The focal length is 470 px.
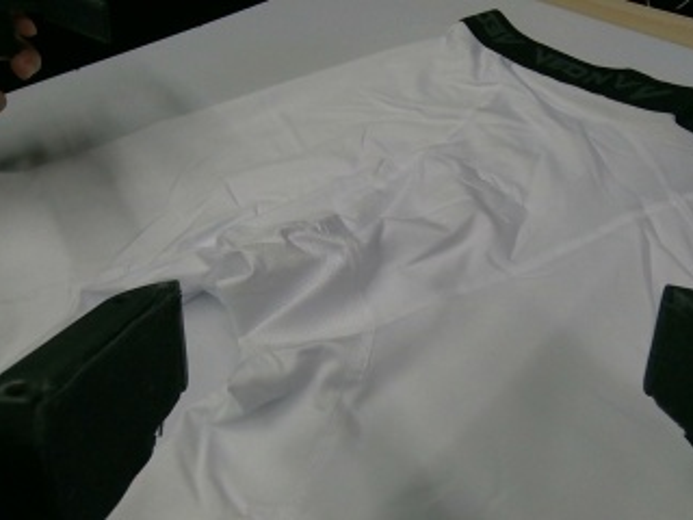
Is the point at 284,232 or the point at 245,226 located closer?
the point at 284,232

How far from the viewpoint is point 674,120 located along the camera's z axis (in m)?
0.274

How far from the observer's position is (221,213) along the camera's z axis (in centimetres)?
28.5

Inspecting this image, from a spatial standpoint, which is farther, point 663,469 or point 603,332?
point 603,332

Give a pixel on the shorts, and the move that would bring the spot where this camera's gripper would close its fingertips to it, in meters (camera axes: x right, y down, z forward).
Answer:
(473, 250), offset (0.050, -0.011, 0.124)

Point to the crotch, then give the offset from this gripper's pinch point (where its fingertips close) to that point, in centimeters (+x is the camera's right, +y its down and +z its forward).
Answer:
[310,250], offset (-3.0, -1.1, 11.0)

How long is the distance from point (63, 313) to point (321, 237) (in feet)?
0.466

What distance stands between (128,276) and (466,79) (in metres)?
0.268

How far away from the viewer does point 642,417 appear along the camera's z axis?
170 mm

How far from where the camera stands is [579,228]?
23.5 centimetres

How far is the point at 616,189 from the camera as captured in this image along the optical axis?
248mm

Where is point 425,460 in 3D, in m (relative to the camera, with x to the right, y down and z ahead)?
(0.029, 0.074, 0.172)

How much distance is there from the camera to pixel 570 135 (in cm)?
28.4

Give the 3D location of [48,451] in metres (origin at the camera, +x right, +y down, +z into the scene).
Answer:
(-0.033, 0.021, 0.053)

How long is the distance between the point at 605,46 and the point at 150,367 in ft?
1.349

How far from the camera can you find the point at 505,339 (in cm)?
20.1

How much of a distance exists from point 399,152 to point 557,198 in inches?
3.95

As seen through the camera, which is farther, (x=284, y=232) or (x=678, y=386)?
(x=284, y=232)

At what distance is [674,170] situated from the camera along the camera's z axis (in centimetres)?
25.0
